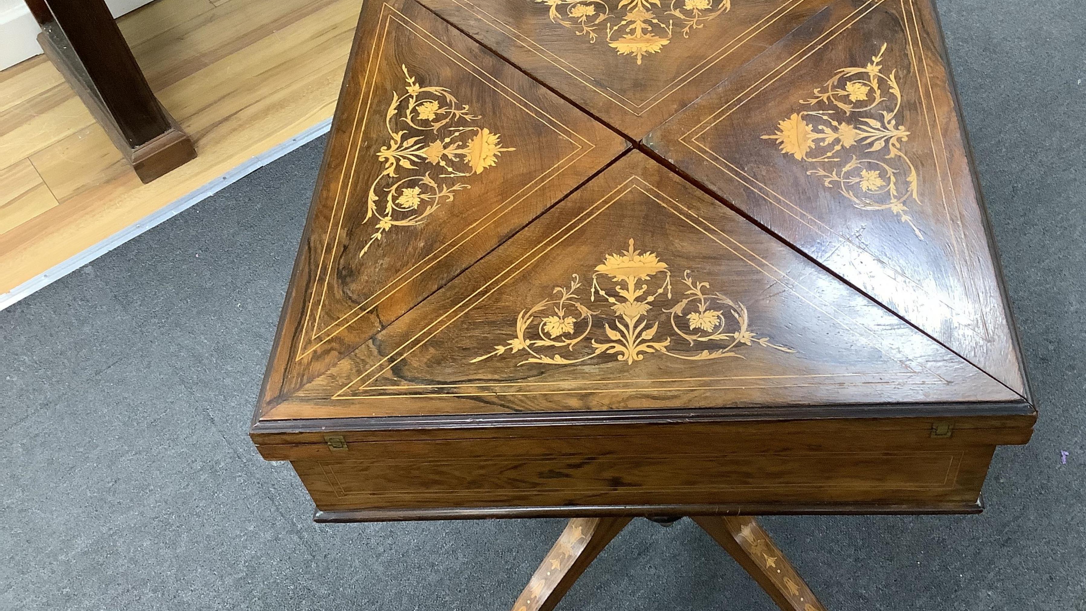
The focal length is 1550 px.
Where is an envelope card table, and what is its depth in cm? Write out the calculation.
Pixel: (648, 267)
Edges: (289, 298), (988, 236)
Size in pixels = √((988 - 289)² + (298 - 236)²) = 702 px
Physical size ≈ 57.0 cm
Distance from the camera = focal length · physical size / size in pixels = 1550 · 57.0 / 702 = 125.9 cm
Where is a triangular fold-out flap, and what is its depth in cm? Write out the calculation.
Pixel: (639, 325)
Edges: (274, 412), (1004, 387)
Size in pixels = √((1004 - 274)² + (412 - 387)²) = 730 px
Physical size ≈ 56.7 cm
Distance from the camera = focal length · physical size / size in pixels = 1550 · 56.7 / 730 = 120.4 cm
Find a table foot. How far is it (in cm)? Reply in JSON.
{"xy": [787, 595], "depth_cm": 137.1}
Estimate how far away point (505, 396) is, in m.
1.171
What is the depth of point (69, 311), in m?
1.777
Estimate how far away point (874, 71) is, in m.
1.378
